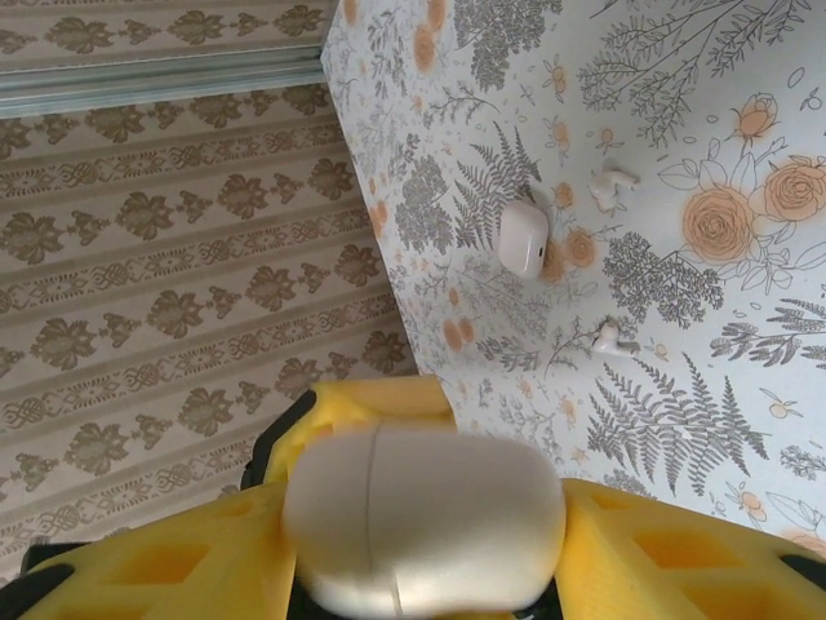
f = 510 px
The breadth of the white charging case located at (x=523, y=225) is about four centimetres.
The longest side of the white charging case located at (x=523, y=225) is approximately six centimetres.
Relative to the camera, the white charging case located at (x=523, y=225) sits at a depth of thirty-nine centimetres.
